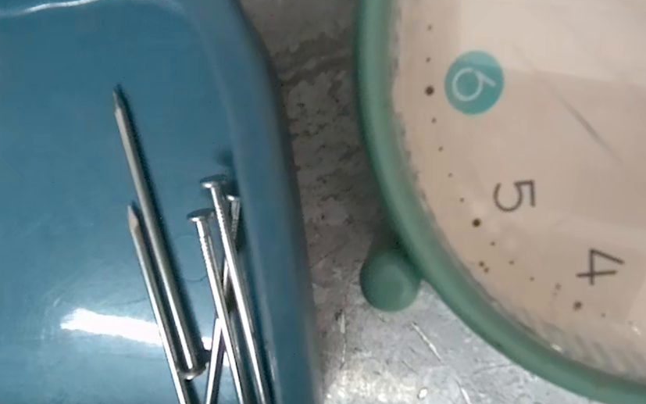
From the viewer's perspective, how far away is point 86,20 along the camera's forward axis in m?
0.135

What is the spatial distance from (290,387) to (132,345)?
0.300ft

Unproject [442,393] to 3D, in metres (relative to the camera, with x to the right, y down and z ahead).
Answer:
(0.033, 0.050, 0.143)

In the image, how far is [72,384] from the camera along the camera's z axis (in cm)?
15.3

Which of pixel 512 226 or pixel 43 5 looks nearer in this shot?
pixel 512 226

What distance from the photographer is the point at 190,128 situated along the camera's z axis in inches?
5.35

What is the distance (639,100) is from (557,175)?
0.018 m

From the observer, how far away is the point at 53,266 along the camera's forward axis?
0.149 meters

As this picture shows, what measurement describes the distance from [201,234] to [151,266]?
0.056ft

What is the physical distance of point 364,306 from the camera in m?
0.142

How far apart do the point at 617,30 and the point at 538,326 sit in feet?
0.168

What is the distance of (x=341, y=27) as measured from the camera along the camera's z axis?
0.130 meters

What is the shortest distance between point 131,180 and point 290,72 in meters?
0.050

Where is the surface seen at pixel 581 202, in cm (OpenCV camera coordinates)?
(4.9, 0.0, 10.0)

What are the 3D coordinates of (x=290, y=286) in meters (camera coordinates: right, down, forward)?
(-0.004, 0.011, 0.070)

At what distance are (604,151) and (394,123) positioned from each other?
1.55 inches

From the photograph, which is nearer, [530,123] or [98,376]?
[530,123]

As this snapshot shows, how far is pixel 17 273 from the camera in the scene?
0.495 ft

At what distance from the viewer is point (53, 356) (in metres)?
0.153

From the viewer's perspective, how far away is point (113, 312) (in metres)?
0.148

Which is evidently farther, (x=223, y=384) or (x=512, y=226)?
(x=223, y=384)
